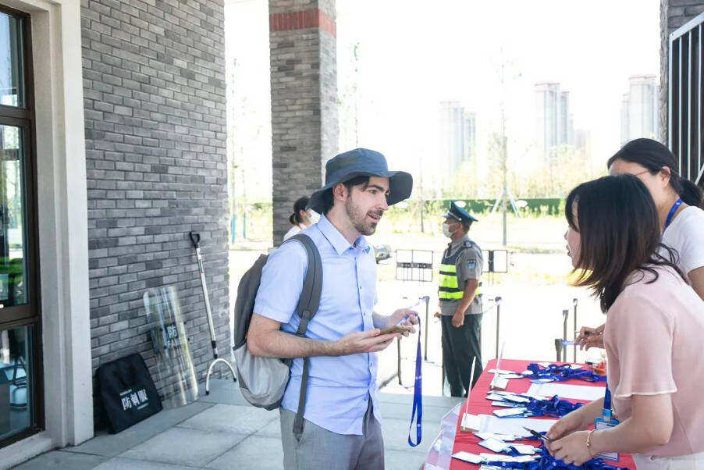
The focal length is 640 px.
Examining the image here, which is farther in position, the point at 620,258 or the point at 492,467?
the point at 492,467

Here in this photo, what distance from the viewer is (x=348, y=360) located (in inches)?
93.3

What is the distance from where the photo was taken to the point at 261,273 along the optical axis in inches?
91.4

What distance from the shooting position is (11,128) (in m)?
4.45

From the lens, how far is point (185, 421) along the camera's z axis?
17.3 feet

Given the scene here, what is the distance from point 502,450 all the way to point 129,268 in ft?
12.4

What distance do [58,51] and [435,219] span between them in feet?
96.4

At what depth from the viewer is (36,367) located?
4.68 m

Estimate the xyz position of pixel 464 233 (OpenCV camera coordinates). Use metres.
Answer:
(1.04, -0.01, 5.88)

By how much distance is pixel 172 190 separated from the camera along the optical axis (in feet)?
19.2

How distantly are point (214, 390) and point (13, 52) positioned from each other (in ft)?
11.2

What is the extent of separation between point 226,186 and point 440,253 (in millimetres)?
15183

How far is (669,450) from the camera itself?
1.64 meters

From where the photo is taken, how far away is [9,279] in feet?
14.7

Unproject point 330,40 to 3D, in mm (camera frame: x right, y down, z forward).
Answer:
(-297, -2681, 8781)

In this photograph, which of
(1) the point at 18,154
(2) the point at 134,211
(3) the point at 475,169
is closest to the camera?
(1) the point at 18,154

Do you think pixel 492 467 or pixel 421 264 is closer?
pixel 492 467

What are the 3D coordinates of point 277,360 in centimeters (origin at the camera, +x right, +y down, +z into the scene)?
(-27, 45, 230)

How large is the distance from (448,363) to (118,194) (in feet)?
10.8

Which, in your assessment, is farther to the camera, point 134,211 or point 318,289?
point 134,211

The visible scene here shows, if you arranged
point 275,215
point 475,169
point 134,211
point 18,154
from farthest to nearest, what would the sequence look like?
1. point 475,169
2. point 275,215
3. point 134,211
4. point 18,154

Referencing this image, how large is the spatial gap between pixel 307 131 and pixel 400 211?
2551 cm

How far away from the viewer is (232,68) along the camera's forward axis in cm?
2641
